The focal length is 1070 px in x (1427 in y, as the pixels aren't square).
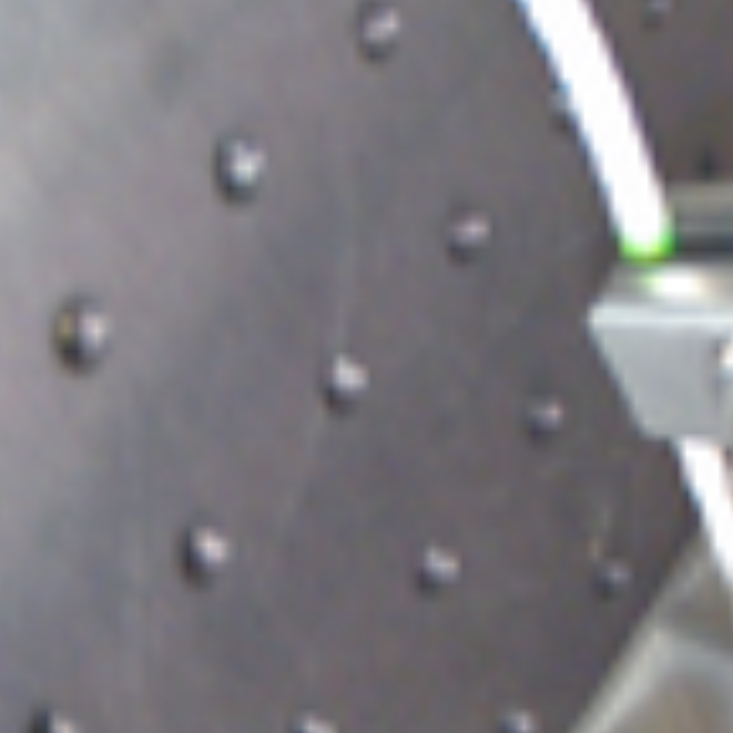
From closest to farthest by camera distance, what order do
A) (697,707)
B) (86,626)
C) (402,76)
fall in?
(86,626) → (402,76) → (697,707)

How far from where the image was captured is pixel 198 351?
119 millimetres

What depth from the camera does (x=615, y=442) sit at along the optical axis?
6.16 inches

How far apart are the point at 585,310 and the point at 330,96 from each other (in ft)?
0.156

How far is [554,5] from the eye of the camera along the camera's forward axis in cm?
12.2

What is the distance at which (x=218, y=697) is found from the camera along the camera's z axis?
0.398 feet

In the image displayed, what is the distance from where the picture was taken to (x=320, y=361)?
0.128 metres

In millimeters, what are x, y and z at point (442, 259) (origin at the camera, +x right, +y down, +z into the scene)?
(10, -10, 137)

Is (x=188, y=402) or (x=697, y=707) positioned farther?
(x=697, y=707)

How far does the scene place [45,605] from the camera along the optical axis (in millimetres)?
109

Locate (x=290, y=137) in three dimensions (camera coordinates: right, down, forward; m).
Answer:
(-0.009, -0.020, 0.124)

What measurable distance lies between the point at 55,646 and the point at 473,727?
6.0 centimetres

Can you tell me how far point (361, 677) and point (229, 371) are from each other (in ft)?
0.113

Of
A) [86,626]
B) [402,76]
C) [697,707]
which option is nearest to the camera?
[86,626]

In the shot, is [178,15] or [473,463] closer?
[178,15]

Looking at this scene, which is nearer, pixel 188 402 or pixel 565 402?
pixel 188 402

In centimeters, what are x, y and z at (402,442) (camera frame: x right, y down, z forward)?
(0.4, 0.7, 13.5)

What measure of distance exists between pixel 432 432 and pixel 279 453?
2.2cm

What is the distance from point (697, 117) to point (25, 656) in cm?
11.9

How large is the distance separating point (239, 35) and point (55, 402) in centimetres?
3.8

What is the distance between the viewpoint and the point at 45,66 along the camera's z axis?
107mm

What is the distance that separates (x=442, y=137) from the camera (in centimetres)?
13.7

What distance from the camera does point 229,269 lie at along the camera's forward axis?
12.1cm
